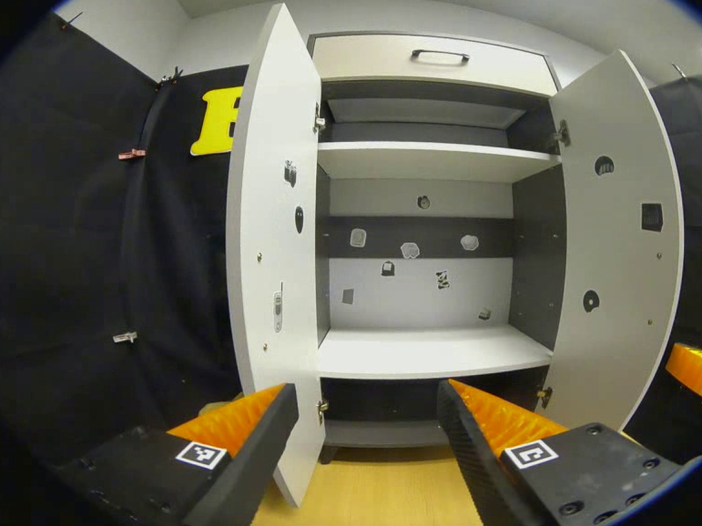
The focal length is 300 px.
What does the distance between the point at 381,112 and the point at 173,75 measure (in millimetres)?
992

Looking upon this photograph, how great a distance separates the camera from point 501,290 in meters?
0.736

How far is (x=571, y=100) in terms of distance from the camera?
330 millimetres

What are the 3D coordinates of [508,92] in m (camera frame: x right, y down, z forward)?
(0.311, -0.383, 0.422)

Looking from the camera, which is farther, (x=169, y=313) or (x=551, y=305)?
(x=169, y=313)

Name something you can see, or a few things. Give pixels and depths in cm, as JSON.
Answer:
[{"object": "shoe cabinet", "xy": [421, 192], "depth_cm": 72.8}]

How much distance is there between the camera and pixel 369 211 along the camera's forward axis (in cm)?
74.2

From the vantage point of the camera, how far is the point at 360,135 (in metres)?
0.706

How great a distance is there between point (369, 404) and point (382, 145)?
679 mm

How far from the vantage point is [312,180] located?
1.495 ft

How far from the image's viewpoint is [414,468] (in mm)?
523

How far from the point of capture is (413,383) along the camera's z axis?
67.8 centimetres

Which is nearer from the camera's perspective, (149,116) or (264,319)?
(264,319)

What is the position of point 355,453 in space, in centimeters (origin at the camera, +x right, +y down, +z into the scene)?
(0.5, 55.5, 59.7)

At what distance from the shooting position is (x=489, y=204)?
716 mm

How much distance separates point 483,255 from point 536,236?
17.9 cm

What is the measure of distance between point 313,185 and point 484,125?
536mm

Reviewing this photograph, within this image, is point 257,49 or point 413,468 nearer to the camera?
point 257,49
